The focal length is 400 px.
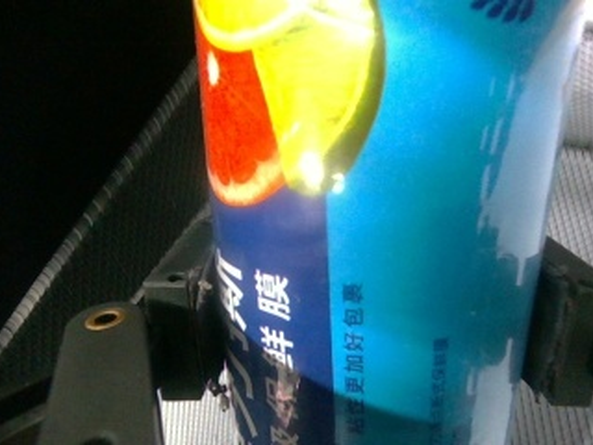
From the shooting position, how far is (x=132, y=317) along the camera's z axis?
6.8cm

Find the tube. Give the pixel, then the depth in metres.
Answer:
(391, 230), 0.055 metres

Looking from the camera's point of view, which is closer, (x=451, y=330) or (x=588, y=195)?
(x=451, y=330)

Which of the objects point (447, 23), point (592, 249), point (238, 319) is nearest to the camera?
point (447, 23)

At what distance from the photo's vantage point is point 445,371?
61 mm

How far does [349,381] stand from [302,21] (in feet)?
0.169

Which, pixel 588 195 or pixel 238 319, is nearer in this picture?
pixel 238 319

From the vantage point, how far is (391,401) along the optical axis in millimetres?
62

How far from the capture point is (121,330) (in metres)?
0.065

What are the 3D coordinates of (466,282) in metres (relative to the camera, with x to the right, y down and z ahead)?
(0.025, 0.009, 0.058)

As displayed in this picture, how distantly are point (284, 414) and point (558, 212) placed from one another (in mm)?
207

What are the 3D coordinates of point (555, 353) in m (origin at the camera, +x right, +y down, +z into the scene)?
(0.047, 0.024, 0.069)

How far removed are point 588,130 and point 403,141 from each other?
21.1cm

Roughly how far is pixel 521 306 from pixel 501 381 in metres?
0.014

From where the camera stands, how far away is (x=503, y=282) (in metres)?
0.060

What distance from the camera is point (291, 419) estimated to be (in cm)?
6.7

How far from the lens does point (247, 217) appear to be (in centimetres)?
6.2

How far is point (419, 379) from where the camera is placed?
0.200 ft
